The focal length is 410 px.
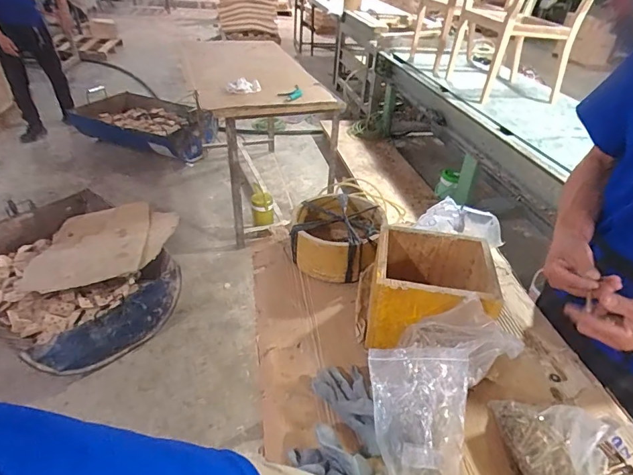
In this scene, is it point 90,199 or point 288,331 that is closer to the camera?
point 288,331

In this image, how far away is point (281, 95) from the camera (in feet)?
6.705

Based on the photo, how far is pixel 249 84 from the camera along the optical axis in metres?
2.097

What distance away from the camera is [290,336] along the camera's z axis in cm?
81.6

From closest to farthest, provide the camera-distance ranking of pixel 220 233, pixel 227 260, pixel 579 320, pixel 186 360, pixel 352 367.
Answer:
pixel 579 320 < pixel 352 367 < pixel 186 360 < pixel 227 260 < pixel 220 233

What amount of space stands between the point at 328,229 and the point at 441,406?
0.575 metres

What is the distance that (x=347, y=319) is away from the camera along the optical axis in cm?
82.5

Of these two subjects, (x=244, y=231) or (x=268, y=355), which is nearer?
(x=268, y=355)

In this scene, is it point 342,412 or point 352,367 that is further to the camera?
point 352,367

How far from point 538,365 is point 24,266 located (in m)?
2.340

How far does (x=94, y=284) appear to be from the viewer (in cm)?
188.7

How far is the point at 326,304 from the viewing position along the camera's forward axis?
2.937 ft

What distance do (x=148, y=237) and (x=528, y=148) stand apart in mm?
1960

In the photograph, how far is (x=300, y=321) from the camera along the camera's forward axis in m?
0.845

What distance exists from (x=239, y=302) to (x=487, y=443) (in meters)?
1.555

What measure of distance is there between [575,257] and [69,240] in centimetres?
236.2

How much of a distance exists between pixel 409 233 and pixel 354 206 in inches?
8.63

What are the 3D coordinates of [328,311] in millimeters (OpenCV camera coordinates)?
(27, 158, 869)

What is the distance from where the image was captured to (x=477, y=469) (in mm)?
610

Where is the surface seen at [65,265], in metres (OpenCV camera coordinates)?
(-1.163, 0.130, 1.958)

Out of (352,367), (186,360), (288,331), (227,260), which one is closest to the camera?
(352,367)

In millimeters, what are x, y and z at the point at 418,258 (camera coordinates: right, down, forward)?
(213, 44, 845)

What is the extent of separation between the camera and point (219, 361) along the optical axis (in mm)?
1793
